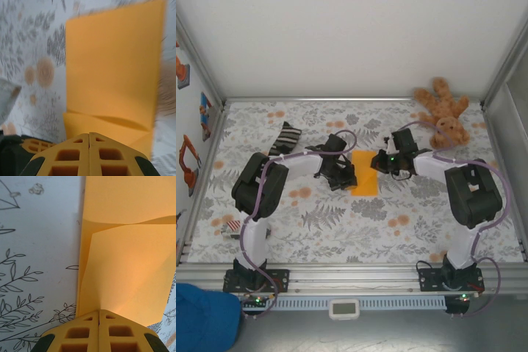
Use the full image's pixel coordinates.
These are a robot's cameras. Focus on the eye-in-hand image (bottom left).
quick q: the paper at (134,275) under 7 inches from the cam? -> Yes
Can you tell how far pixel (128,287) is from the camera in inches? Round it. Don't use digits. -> Four inches
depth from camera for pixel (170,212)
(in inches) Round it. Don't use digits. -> Three inches
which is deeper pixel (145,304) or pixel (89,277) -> Pixel (145,304)
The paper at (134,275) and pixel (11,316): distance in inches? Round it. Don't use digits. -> Three inches
